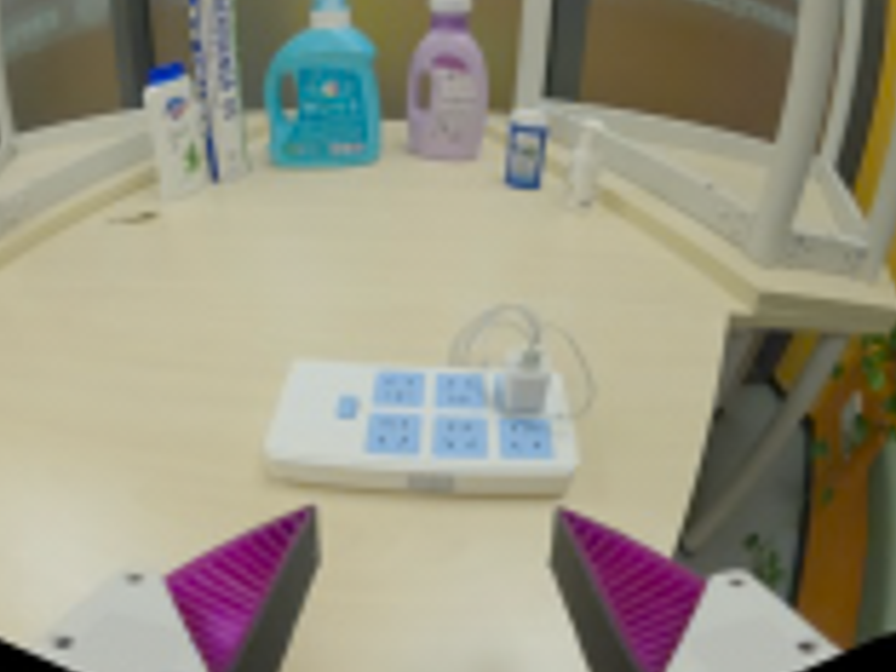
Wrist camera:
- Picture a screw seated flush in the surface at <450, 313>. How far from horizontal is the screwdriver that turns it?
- about 90 degrees
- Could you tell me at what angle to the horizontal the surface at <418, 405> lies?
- about 2 degrees
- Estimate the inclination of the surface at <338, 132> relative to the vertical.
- about 4 degrees
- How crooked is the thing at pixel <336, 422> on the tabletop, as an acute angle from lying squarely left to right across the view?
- about 0 degrees
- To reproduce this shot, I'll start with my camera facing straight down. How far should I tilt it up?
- about 50 degrees
